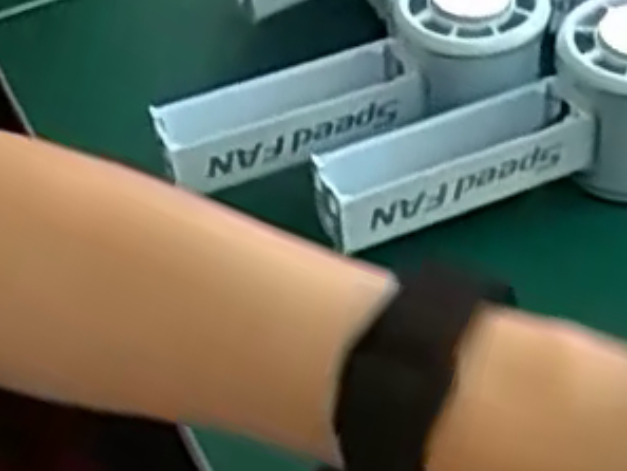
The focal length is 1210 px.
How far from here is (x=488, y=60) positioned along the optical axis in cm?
42.8

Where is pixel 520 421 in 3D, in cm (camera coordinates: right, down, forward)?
(4.4, 4.0, 25.7)

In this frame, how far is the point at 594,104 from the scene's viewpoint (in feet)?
1.353

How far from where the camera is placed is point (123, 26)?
21.98 inches

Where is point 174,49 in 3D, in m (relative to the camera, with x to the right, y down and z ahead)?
(-0.063, -0.085, 0.553)

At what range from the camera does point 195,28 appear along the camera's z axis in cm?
54.9

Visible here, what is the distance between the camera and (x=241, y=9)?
0.534 m

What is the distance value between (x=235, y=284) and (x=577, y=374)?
90 mm

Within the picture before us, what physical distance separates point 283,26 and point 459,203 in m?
0.153

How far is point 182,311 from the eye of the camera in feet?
1.020

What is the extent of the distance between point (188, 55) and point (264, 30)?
40mm

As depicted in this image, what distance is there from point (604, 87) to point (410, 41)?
0.248 feet

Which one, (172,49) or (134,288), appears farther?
(172,49)

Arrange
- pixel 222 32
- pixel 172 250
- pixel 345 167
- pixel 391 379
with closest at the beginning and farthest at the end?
pixel 391 379 → pixel 172 250 → pixel 345 167 → pixel 222 32

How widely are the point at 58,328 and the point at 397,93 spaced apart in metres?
0.170

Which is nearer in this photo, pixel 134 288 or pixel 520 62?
pixel 134 288

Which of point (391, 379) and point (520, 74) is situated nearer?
point (391, 379)

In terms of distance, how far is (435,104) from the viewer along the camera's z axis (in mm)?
433

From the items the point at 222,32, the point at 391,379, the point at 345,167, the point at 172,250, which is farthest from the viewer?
the point at 222,32

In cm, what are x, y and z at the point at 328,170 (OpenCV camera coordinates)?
(0.5, -2.2, 40.9)

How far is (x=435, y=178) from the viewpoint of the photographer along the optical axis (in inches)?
16.17

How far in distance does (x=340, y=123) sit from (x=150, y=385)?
0.521 feet

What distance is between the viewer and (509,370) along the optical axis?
0.264 metres
